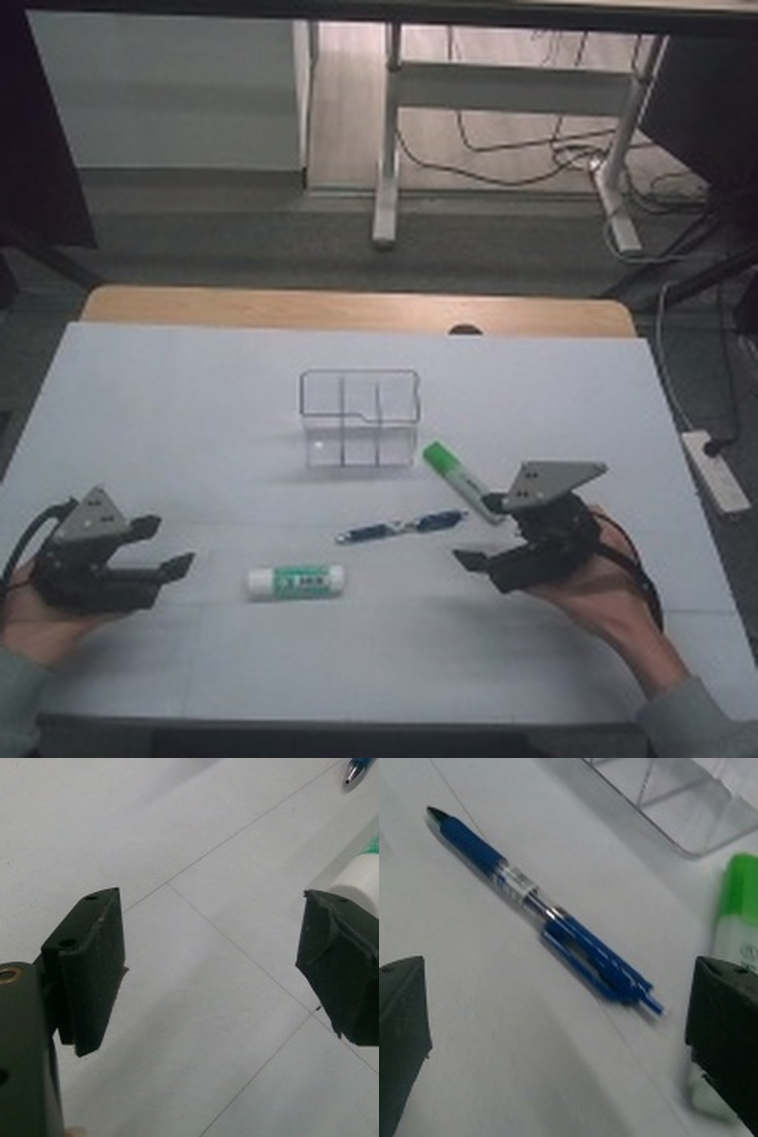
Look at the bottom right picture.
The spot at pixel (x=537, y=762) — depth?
24.3 centimetres.
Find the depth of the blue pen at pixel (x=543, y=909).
17.5 centimetres.
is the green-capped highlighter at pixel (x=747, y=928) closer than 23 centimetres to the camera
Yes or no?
Yes.
